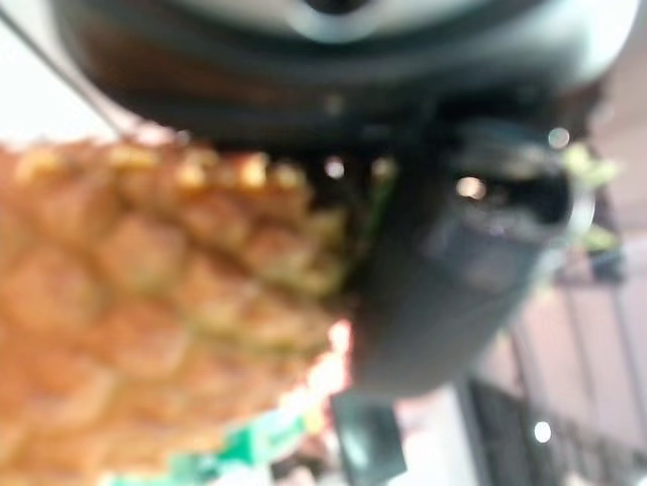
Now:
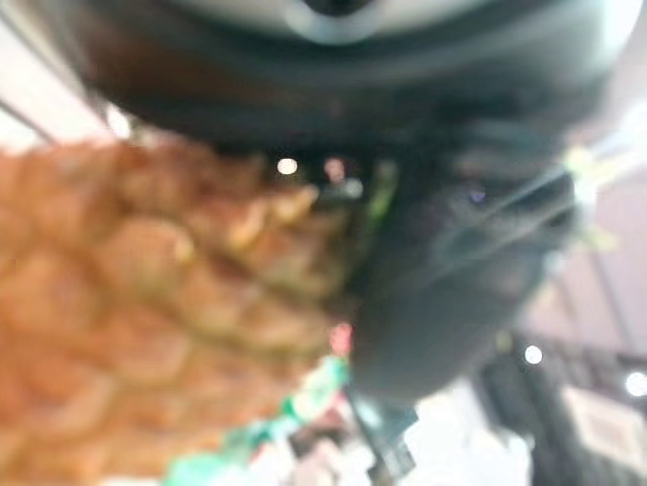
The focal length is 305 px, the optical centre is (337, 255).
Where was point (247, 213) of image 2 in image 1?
moved
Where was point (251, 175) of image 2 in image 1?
moved
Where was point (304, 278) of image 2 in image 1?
moved
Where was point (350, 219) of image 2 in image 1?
moved
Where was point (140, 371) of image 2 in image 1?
moved
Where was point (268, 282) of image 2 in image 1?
moved
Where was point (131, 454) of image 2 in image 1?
moved
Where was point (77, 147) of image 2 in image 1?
on the gripper
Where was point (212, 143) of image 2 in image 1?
on the gripper
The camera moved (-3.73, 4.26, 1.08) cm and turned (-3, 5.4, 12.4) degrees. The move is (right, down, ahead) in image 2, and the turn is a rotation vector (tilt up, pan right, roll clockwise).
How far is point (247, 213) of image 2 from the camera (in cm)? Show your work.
In image 1: it moved, so can't triangulate
Estimated depth ~ 6.3 cm
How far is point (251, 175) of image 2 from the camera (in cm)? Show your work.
In image 1: it moved, so can't triangulate
Estimated depth ~ 6.9 cm
